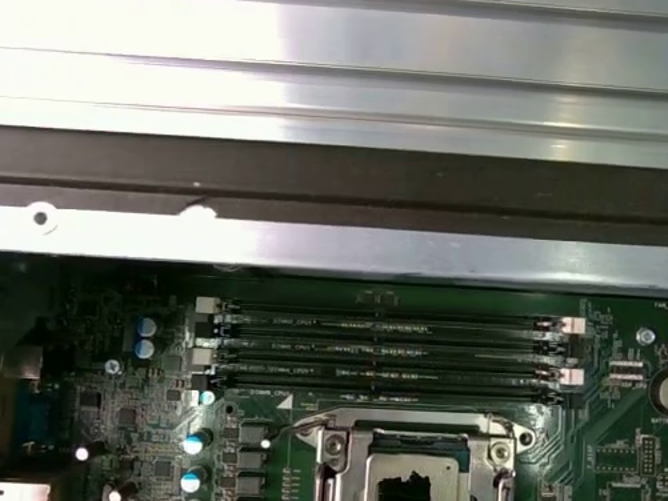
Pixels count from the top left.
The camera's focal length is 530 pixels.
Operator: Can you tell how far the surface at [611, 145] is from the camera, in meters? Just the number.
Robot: 0.25
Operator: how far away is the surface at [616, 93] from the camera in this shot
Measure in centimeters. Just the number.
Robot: 26
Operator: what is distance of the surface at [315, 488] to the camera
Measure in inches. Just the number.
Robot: 8
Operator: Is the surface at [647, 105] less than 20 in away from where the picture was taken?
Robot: yes
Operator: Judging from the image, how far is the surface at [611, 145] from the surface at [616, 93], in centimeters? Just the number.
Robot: 3
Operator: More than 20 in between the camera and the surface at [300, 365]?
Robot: no
